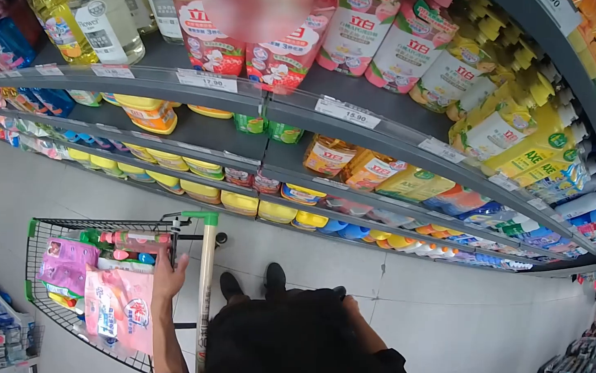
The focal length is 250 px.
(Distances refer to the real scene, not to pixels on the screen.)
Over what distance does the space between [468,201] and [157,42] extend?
893mm

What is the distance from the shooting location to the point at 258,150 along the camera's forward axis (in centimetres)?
69.3

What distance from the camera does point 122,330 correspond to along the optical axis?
0.55 metres

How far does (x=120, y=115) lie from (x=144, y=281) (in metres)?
0.53

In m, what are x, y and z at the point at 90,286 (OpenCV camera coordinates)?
(-0.642, 0.323, 0.543)

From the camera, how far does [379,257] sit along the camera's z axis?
155.2 centimetres

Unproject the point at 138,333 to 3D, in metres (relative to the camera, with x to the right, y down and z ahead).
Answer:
(-0.488, 0.473, 0.579)

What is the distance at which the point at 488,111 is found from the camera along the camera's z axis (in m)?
0.32

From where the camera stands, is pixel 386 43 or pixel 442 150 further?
pixel 442 150

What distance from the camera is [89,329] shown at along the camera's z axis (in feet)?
1.64

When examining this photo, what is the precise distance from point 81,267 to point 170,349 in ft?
1.73

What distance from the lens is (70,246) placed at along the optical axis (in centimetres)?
61.0

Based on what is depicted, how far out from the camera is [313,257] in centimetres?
146.2

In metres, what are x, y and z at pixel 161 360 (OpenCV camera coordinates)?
(-0.257, 0.348, 0.354)

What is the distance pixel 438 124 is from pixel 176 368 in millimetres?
718

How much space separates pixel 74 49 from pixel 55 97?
0.49m

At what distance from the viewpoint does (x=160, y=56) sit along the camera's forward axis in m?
0.38

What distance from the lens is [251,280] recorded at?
139.3 cm

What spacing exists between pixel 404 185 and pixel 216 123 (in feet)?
1.79
